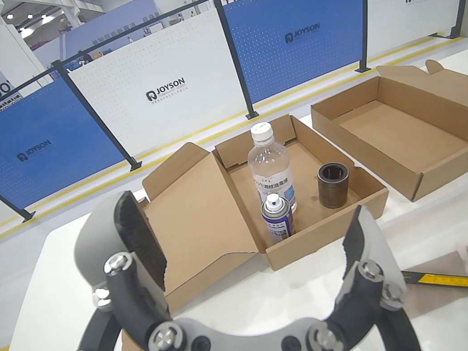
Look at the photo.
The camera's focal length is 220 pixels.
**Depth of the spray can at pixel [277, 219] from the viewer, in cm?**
30.6cm.

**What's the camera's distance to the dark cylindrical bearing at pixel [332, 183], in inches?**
13.8in.

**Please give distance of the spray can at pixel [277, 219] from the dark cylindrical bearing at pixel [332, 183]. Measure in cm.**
11.9cm.

